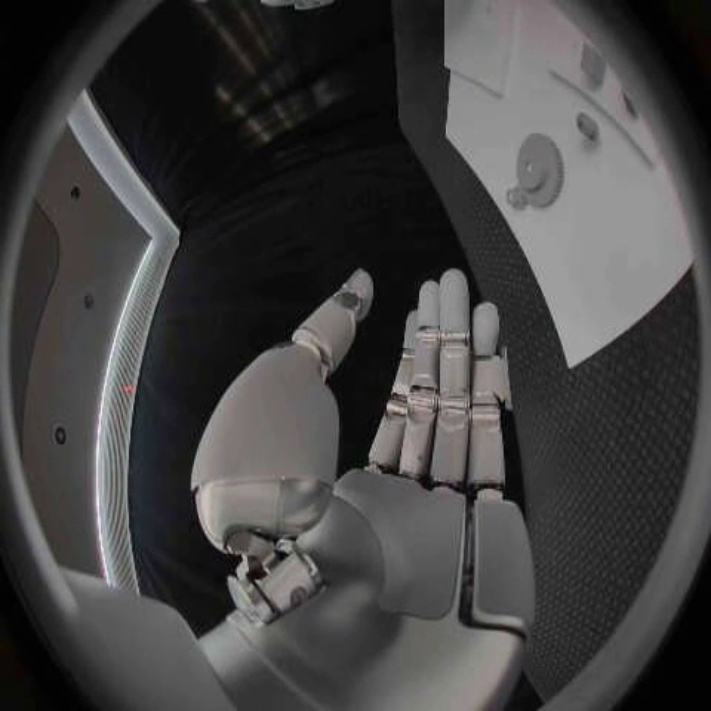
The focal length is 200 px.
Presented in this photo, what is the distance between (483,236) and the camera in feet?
0.877

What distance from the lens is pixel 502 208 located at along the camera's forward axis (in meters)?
0.196

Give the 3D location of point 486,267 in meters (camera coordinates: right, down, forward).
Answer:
(0.214, -0.116, 0.282)

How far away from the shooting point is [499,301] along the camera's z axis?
0.261 metres

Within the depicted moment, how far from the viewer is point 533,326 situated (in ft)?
0.622

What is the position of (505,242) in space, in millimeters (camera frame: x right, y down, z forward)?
(200, -121, 212)

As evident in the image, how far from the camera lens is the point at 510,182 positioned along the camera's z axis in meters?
0.165

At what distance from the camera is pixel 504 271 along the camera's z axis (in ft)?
0.766

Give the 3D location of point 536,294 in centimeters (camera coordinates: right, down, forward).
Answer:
(20.8, -5.6, 17.4)

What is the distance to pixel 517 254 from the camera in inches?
7.64

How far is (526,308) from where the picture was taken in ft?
0.654

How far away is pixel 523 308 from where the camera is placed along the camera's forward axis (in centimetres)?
20.5
